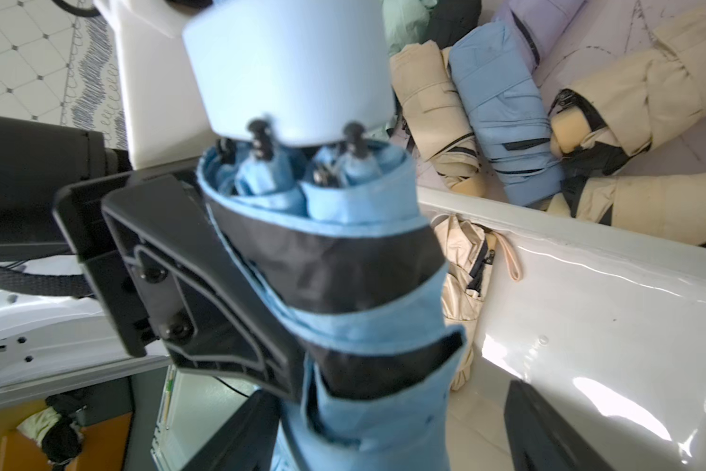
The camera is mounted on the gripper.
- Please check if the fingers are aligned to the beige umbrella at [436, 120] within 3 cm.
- No
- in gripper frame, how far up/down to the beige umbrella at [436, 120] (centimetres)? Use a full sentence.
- The up/down move of the end effector in its own frame that lines it up with the beige umbrella at [436, 120] is 3.3 cm up.
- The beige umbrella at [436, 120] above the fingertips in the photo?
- Yes.
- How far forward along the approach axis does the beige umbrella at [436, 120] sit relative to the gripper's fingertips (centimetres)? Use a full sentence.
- The forward distance from the fingertips along the gripper's axis to the beige umbrella at [436, 120] is 25.3 cm.
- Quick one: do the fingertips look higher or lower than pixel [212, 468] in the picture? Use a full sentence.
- The fingertips are higher in the picture.
